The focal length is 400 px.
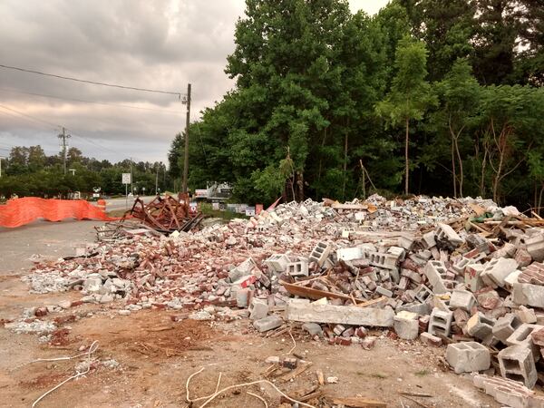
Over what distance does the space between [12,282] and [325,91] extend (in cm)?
1858

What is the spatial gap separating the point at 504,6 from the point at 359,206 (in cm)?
2268

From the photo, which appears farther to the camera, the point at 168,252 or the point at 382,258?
the point at 168,252

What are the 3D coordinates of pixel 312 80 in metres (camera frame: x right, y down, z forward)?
(2.23, -6.83, 22.16)

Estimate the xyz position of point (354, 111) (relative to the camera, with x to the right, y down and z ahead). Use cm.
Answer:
(472, -534, 2309)

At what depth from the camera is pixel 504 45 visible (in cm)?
2684

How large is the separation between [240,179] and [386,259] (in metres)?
16.1

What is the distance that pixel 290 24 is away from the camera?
22.6m

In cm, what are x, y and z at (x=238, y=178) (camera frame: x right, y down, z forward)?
(-195, -148, 2306)

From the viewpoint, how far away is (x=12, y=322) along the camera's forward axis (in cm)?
616

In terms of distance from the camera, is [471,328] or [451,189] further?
[451,189]

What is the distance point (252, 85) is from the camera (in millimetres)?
22328

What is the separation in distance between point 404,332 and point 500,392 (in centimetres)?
162

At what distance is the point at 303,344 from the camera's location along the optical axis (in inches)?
211

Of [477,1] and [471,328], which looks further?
[477,1]

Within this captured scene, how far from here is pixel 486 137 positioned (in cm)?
2200

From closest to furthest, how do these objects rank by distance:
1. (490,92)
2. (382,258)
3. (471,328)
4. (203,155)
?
1. (471,328)
2. (382,258)
3. (490,92)
4. (203,155)

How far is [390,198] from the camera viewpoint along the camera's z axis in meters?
20.5

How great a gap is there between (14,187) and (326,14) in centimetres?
2676

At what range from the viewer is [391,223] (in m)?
14.8

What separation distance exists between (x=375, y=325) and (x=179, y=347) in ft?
8.96

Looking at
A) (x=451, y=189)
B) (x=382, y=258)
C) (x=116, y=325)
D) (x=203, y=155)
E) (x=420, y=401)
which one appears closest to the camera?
(x=420, y=401)

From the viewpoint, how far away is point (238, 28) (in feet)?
76.1
